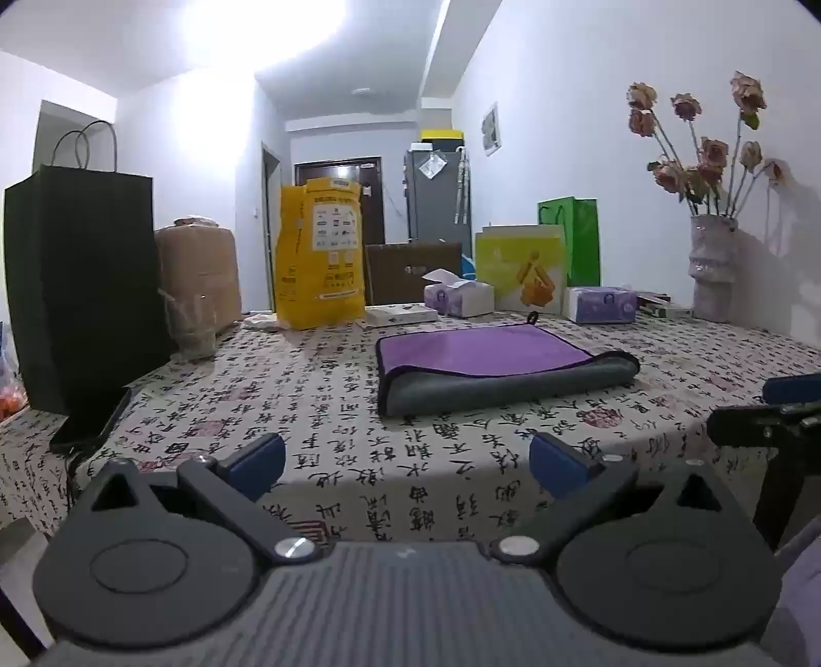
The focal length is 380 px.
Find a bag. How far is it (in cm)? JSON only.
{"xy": [320, 283], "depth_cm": 75.6}
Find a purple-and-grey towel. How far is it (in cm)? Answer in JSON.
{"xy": [528, 353], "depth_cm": 51.9}
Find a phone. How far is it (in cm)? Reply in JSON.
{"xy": [90, 425], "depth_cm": 30.2}
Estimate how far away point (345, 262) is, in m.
0.784
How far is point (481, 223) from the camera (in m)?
3.079
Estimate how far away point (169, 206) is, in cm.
259.9
